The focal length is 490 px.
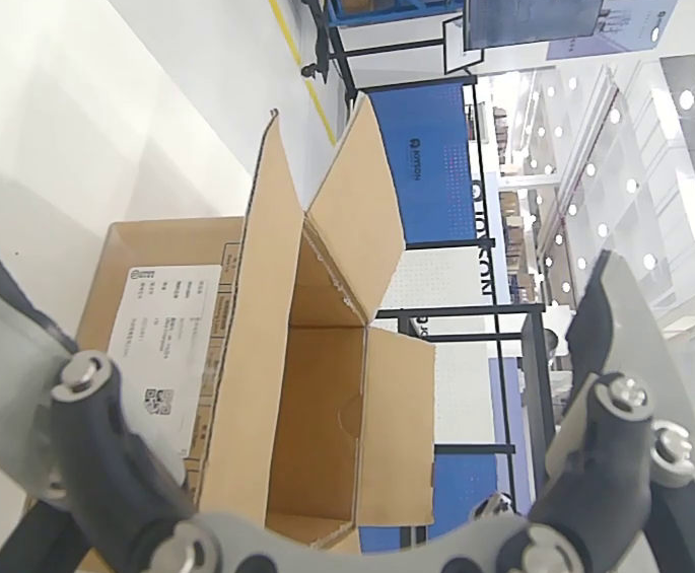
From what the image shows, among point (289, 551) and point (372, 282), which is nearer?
point (289, 551)

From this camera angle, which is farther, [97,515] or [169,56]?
[169,56]

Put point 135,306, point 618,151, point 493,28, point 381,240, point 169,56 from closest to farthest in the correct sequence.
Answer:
point 135,306 → point 381,240 → point 169,56 → point 493,28 → point 618,151

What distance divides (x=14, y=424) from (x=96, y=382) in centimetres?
1.6

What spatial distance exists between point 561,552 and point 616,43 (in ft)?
13.849

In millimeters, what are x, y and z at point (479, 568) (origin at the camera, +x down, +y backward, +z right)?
(36, -64, 17)

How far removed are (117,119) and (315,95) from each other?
2.959 metres

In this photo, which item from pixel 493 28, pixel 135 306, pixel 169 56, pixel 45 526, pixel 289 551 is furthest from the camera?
pixel 493 28

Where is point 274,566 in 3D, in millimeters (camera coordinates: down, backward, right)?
(36, -66, -9)

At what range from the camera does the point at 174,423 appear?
0.314 m

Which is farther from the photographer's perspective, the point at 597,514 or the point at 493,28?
the point at 493,28

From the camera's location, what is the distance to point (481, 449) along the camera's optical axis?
3.081 m

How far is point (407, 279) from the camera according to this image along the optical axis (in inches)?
138.06

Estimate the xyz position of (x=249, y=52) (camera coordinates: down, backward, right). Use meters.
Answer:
(-1.084, -2.162, -0.459)

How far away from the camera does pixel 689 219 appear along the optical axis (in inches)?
193.88

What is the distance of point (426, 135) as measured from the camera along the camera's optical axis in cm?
378.7

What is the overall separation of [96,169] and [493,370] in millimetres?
3179

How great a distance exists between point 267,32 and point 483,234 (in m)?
2.036

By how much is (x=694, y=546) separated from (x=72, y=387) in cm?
10.2

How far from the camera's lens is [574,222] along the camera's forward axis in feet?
19.862

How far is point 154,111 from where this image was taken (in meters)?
0.439

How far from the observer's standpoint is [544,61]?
3510 millimetres

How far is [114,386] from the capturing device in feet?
0.282
